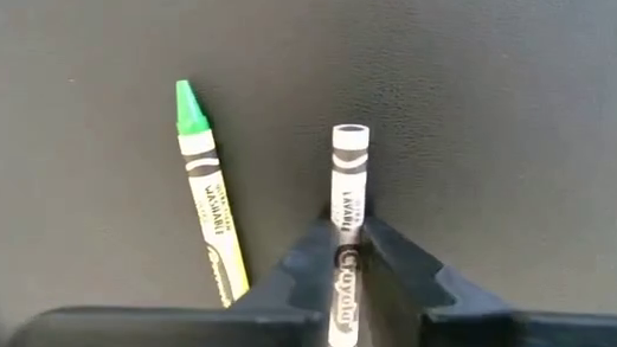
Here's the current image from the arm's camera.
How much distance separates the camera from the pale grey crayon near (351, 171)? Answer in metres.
0.092
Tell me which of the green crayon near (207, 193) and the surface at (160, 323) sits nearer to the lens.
surface at (160, 323)
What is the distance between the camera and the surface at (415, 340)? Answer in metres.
0.058
